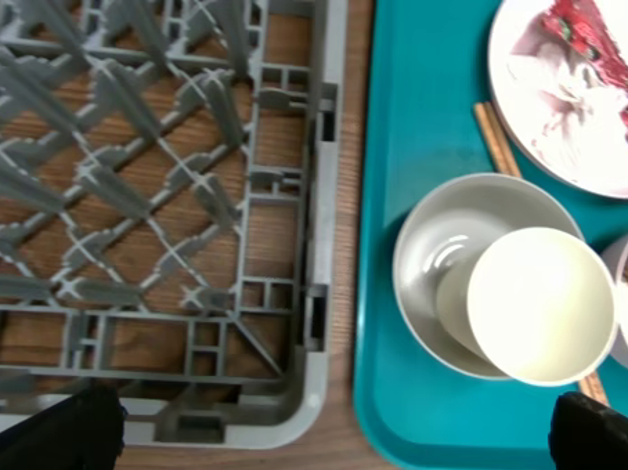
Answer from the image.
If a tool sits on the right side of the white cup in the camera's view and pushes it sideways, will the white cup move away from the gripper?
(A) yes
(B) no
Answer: B
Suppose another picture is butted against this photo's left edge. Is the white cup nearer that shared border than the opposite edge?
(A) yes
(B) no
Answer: B
